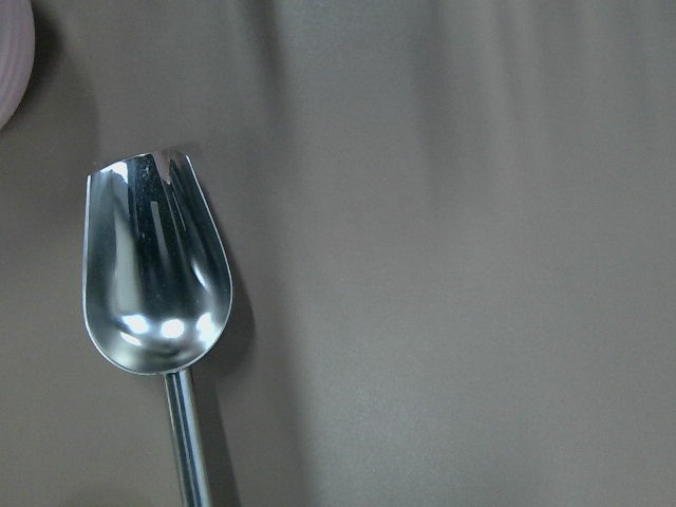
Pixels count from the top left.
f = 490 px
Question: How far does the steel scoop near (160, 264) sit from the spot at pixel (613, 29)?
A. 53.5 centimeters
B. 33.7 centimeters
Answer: B

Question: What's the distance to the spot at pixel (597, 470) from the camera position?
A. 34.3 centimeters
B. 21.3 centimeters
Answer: A

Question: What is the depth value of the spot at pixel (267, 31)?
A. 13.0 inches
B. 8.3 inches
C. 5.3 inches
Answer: A

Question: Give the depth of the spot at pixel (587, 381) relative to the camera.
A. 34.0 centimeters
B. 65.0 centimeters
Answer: A

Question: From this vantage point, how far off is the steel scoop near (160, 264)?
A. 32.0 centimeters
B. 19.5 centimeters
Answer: A

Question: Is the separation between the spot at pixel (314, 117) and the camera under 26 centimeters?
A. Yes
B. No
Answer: B

